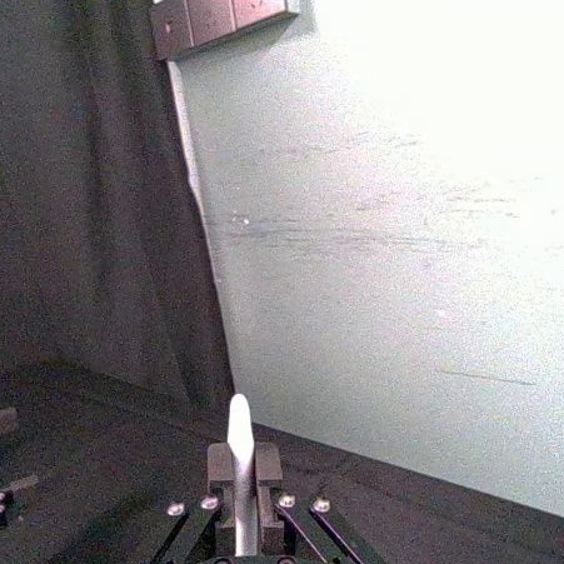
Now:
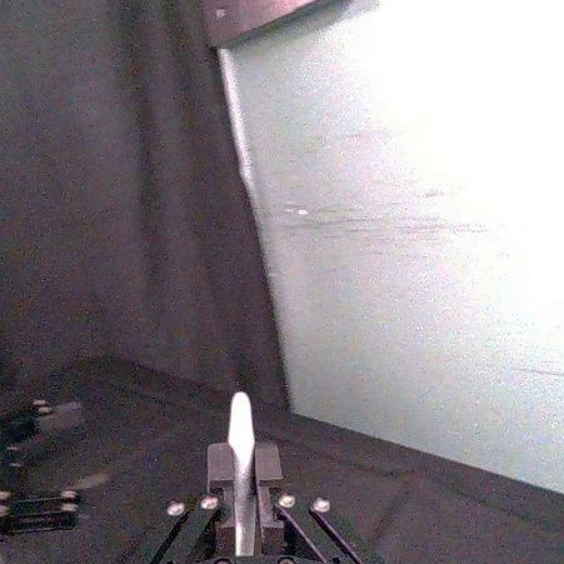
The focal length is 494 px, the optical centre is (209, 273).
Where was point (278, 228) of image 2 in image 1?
[223, 236]
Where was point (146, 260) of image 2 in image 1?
[94, 266]
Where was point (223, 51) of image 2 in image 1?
[170, 64]
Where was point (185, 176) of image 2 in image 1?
[133, 185]
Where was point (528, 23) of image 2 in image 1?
[444, 53]
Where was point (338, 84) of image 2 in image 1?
[278, 100]
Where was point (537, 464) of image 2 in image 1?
[457, 460]
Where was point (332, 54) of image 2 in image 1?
[273, 72]
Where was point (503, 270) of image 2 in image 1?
[426, 280]
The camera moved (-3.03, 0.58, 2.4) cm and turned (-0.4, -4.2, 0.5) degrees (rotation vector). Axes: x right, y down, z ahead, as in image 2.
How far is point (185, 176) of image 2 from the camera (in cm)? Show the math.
Same point in image 1: (133, 185)
Lens distortion: small
With the camera's turn undone = (133, 185) rotated by (0.4, 4.2, -0.5) degrees = (169, 183)
Shift in x = 169 − 185 = -16 px
Pixels from centre = 169 − 209 = -40 px
Depth = (focal length × move right − pixels from centre × move ahead) / shift = (494 × (-3.03) − (-40) × 2.4) / (-16) = (-1496.82 − (-96)) / (-16) = -1400.82 / (-16) = 87.6 cm
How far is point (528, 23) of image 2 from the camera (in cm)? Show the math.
Same point in image 1: (444, 53)
Lens distortion: small
With the camera's turn undone = (444, 53) rotated by (0.4, 4.2, -0.5) degrees = (489, 38)
Shift in x = 489 − 528 = -39 px
Pixels from centre = 489 − 209 = 280 px
Depth = (focal length × move right − pixels from centre × move ahead) / shift = (494 × (-3.03) − 280 × 2.4) / (-39) = (-1496.82 − 672) / (-39) = -2168.82 / (-39) = 55.6 cm
